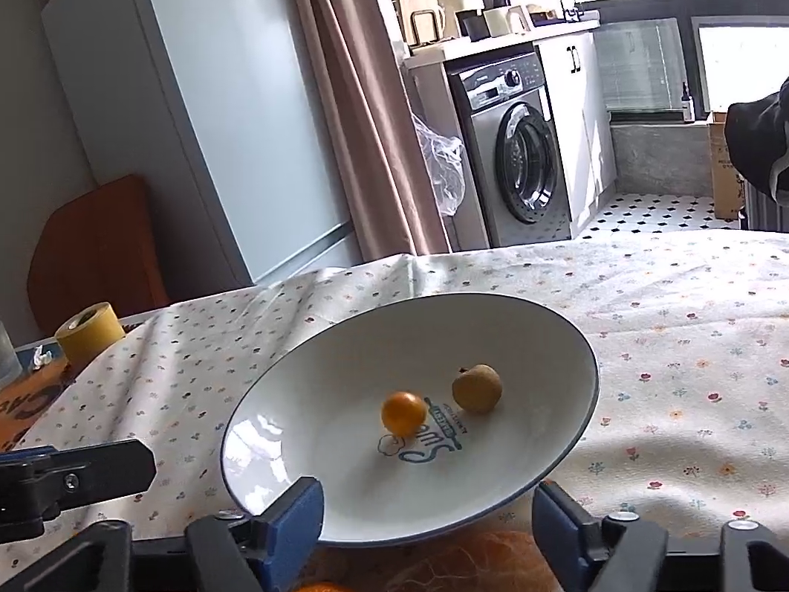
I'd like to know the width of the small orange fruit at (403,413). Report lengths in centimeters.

2.6 centimeters

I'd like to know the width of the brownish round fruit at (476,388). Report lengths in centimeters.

2.8 centimeters

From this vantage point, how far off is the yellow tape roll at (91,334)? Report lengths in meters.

0.543 meters

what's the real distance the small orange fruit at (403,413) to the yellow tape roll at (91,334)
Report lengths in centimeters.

43.9 centimeters

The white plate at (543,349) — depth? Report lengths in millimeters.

314 millimeters

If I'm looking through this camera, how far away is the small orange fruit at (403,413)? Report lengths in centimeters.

30.4 centimeters

